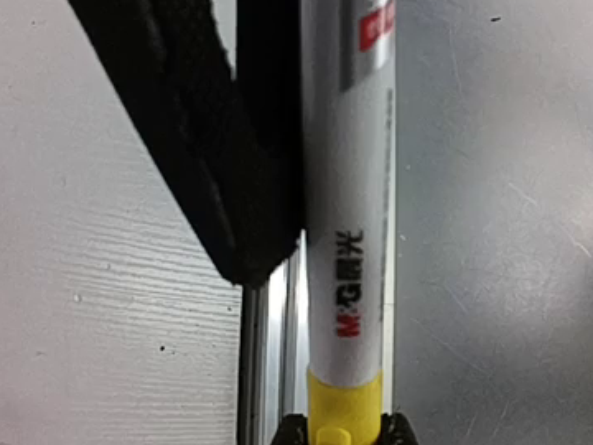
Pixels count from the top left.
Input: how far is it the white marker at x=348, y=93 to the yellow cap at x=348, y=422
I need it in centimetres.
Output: 4.6cm
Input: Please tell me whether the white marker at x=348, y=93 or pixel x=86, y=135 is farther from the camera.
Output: Pixel x=86, y=135
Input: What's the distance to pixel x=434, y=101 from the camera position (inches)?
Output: 16.4in
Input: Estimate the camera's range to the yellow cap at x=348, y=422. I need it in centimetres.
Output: 7.7cm
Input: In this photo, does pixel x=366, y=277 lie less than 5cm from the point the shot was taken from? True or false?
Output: False
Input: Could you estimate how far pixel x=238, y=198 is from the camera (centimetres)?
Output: 6.2cm
